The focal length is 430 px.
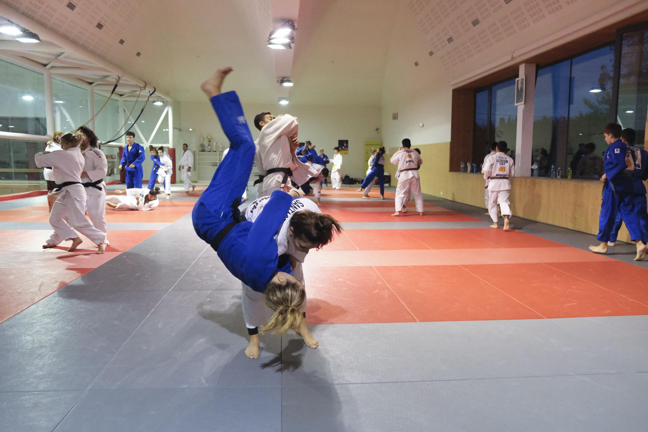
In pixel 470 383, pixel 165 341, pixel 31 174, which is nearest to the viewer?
pixel 470 383

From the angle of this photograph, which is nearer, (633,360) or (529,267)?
(633,360)

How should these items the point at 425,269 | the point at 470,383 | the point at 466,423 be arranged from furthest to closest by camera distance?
1. the point at 425,269
2. the point at 470,383
3. the point at 466,423

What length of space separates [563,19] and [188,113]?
53.7ft

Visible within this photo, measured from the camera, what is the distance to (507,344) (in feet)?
9.07

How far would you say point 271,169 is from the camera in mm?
4113

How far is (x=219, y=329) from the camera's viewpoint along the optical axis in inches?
117

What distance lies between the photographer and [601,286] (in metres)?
4.03

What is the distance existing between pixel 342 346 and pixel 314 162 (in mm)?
8186

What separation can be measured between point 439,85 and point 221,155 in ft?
35.1

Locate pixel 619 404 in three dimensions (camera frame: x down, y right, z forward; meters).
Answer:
(0.91, 1.42, 2.08)

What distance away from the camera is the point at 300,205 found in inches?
94.4

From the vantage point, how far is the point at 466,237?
6609 mm

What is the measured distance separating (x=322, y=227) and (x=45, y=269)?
3721 mm

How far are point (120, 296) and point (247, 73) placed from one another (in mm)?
14742

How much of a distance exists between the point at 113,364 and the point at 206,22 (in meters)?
13.8

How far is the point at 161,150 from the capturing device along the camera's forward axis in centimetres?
1200

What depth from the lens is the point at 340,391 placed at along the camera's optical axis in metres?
2.19

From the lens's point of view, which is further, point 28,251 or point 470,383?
point 28,251

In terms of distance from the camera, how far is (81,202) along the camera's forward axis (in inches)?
199

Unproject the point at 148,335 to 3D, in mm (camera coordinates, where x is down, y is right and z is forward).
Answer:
(786, -1153, 2846)

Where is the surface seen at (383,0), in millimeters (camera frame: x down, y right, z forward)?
(-6563, 1801, 13188)

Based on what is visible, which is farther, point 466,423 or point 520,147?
point 520,147
